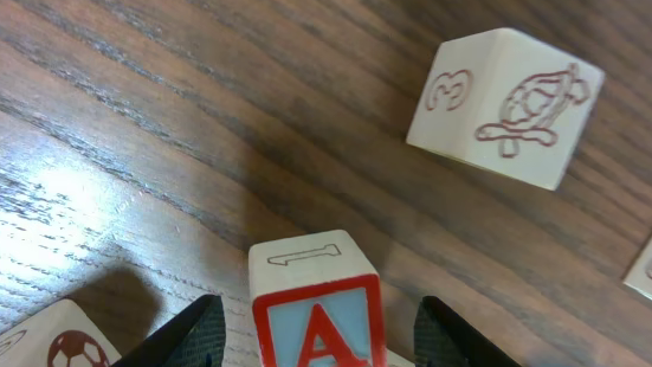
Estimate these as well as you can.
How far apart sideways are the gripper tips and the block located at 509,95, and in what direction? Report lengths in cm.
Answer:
4.4 cm right, roughly.
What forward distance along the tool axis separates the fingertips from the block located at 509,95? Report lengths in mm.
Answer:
Approximately 14 mm.
